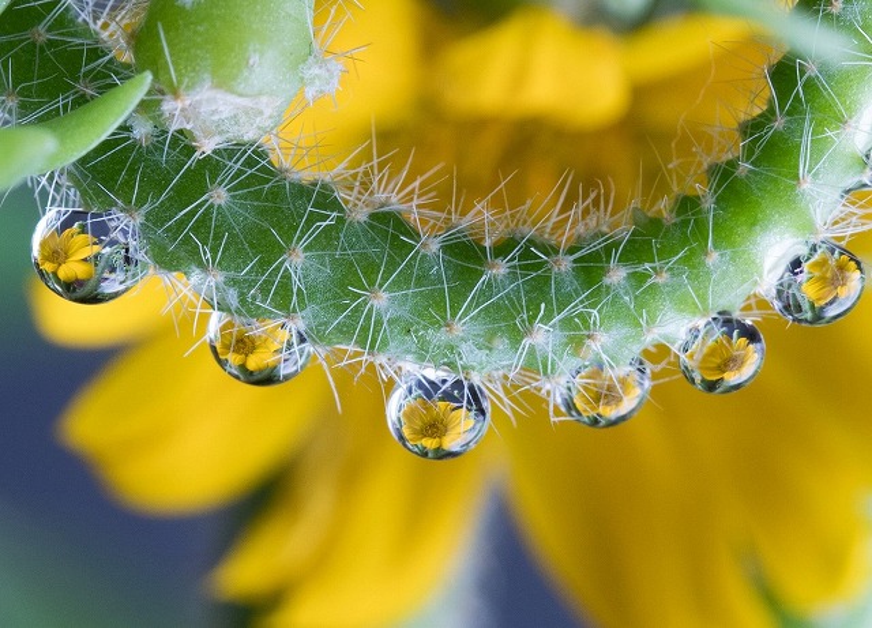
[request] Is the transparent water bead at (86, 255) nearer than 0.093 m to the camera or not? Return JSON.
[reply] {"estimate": true}
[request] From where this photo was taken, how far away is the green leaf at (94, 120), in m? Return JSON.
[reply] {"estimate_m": 0.052}
